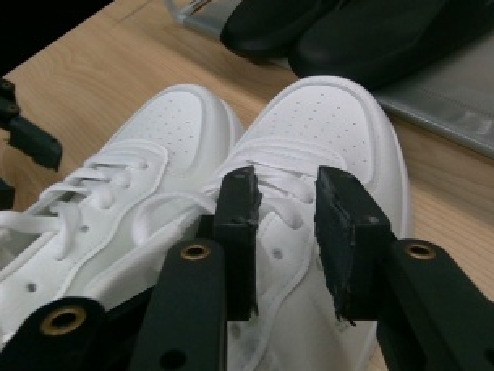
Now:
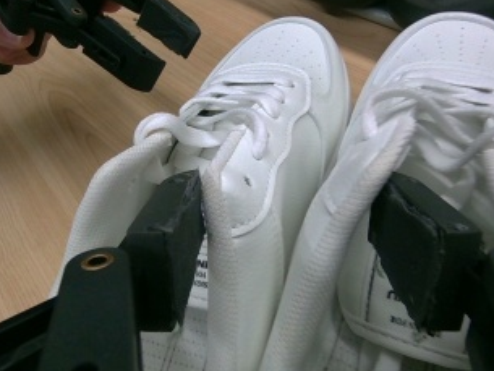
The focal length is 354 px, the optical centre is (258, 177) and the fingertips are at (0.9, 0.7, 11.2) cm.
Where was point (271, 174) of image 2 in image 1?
[71, 271]
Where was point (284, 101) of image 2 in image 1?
[128, 185]
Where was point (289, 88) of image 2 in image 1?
[140, 170]
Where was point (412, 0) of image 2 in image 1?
[306, 56]
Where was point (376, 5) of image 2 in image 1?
[287, 55]
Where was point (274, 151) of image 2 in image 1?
[85, 246]
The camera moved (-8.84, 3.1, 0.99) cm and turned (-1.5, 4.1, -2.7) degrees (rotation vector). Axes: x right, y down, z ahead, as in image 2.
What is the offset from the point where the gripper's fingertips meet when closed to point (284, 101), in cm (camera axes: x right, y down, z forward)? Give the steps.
In image 1: (128, 185)
Lens distortion: small
Corrected for the turn = (128, 185) rotated by (1.5, -4.1, 2.7) degrees = (98, 169)
Disparity in x = 98 - 284 = -186 px
Pixels from centre = 98 - 258 = -160 px
Depth = (focal length * move right - pixels from centre * move ahead) / disparity = (354 * (-8.84) - (-160) * 0.99) / (-186) = (-3129.36 - (-158.4)) / (-186) = -2970.96 / (-186) = 16.0 cm
Right of the camera = (x - centre x) * depth / focal length = (284 - 258) * 16.0 / 354 = 1.2 cm
Down from the camera = (y - centre y) * depth / focal length = (101 - 177) * 16.0 / 354 = -3.4 cm
Offset = (right, down, depth) - fingertips = (1.2, -3.4, 16.0) - (0.9, 0.7, 11.2) = (0.3, -4.1, 4.8) cm
Is that point where the fingertips would close? no
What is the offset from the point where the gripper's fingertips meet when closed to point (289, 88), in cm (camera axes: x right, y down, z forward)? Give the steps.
In image 1: (140, 170)
Lens distortion: small
Corrected for the turn = (140, 170) rotated by (1.5, -4.1, 2.7) degrees = (112, 154)
Disparity in x = 112 - 289 = -177 px
Pixels from centre = 112 - 258 = -146 px
Depth = (focal length * move right - pixels from centre * move ahead) / disparity = (354 * (-8.84) - (-146) * 0.99) / (-177) = (-3129.36 - (-144.54)) / (-177) = -2984.82 / (-177) = 16.9 cm
Right of the camera = (x - centre x) * depth / focal length = (289 - 258) * 16.9 / 354 = 1.5 cm
Down from the camera = (y - centre y) * depth / focal length = (88 - 177) * 16.9 / 354 = -4.2 cm
Offset = (right, down, depth) - fingertips = (1.5, -4.2, 16.9) - (0.9, 0.7, 11.2) = (0.6, -4.9, 5.7) cm
Is that point where the fingertips would close? no
